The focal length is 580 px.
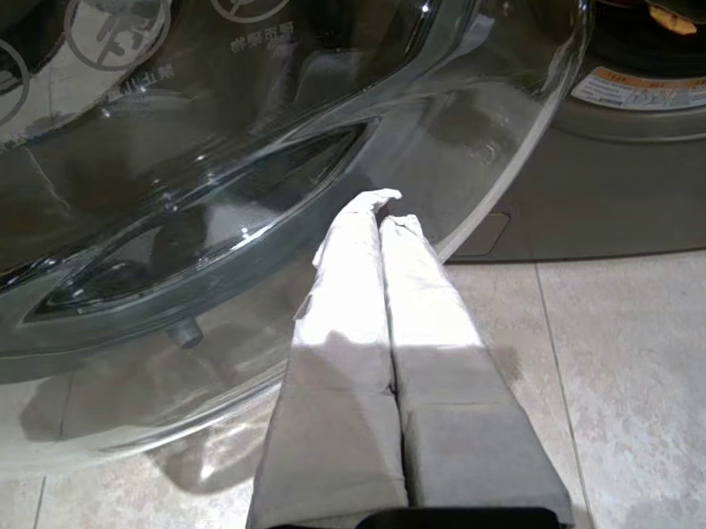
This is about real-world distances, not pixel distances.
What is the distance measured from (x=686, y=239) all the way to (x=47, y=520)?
3.171 ft

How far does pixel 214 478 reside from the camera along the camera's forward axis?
2.400 ft

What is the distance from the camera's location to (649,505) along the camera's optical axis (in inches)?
29.61

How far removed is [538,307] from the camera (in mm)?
875

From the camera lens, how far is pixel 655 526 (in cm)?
74.0

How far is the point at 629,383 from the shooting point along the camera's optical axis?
830 millimetres

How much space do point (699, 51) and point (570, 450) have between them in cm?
49.8

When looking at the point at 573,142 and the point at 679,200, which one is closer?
the point at 573,142

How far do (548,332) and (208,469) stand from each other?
51.0cm

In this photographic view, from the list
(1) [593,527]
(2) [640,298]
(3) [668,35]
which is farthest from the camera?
(2) [640,298]

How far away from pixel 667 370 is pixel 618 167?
332 mm

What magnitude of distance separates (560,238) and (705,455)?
1.115 ft

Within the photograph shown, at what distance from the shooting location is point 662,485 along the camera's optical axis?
766mm

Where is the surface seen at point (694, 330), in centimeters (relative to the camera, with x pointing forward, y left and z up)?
(87.8, -49.7, -9.7)

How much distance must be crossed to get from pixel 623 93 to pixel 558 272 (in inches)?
13.51

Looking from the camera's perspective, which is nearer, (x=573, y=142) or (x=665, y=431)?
(x=573, y=142)

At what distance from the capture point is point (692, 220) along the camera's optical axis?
0.836m

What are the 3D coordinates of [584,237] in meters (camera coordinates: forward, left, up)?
(0.842, -0.323, 0.040)

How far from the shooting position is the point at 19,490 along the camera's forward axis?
70.7 cm

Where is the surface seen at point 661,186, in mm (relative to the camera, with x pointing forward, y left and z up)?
(743, -381, 98)

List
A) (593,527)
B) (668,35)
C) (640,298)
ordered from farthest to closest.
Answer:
(640,298) > (593,527) > (668,35)

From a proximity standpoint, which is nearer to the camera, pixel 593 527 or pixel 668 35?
pixel 668 35

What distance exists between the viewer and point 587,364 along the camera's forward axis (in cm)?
83.8
